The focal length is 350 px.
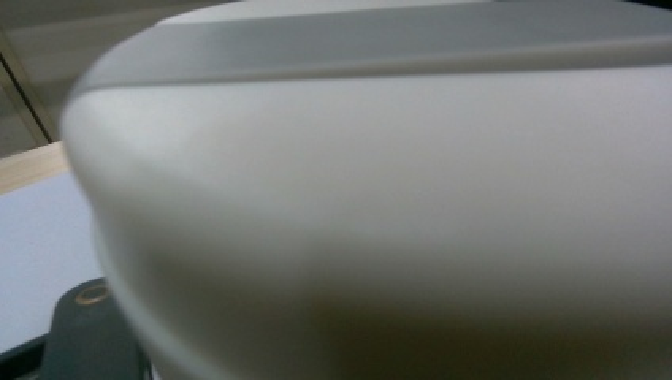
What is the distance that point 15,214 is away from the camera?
0.616 feet

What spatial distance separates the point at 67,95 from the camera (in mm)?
1113

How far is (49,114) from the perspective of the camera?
43.25 inches

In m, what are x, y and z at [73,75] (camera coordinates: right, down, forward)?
(-0.852, -0.374, 1.106)

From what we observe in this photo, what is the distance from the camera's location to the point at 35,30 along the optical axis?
0.999 meters

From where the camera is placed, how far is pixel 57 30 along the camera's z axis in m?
1.035

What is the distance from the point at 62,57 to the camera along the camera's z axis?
3.503 feet

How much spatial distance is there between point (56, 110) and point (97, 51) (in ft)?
0.764

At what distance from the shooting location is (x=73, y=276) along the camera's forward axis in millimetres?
155

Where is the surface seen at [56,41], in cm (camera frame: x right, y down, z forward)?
(-85.3, -45.3, 104.0)

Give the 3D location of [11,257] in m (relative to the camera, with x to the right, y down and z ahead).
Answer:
(-0.155, 0.032, 0.164)

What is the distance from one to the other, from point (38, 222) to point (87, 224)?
2.7 centimetres

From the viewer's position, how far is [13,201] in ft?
0.646

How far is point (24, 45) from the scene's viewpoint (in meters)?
0.993
